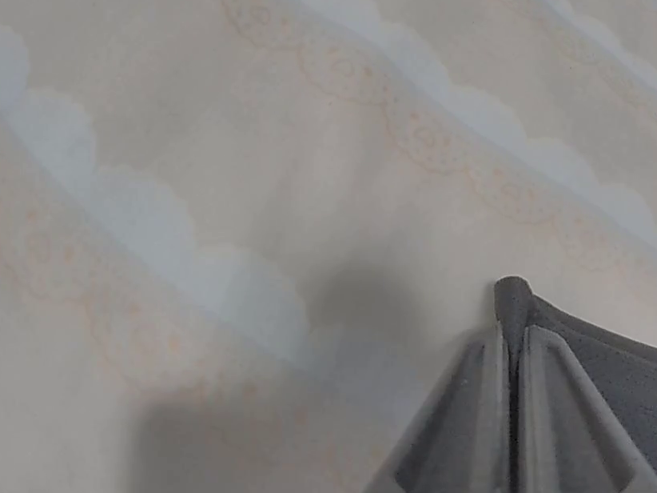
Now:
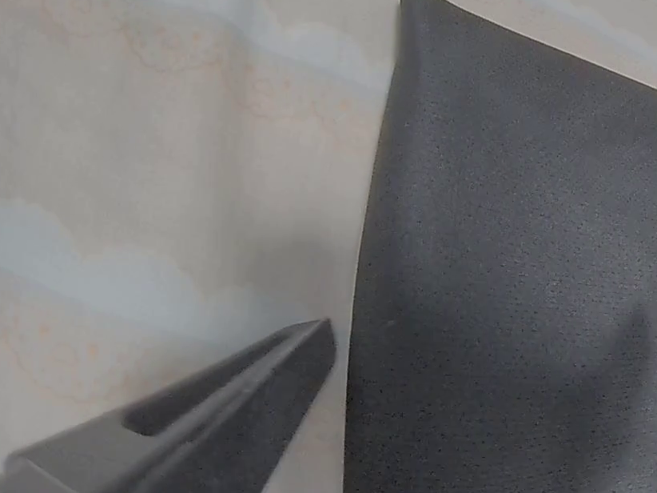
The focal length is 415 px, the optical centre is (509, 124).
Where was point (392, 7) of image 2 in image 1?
[464, 295]
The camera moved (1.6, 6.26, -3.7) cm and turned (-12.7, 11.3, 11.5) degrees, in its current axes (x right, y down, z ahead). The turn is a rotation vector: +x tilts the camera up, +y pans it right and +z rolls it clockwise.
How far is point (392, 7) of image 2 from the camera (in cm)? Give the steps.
Match in image 1: (464, 295)
Lens distortion: too large to triangulate
Depth by eye ≈ 13.6 cm
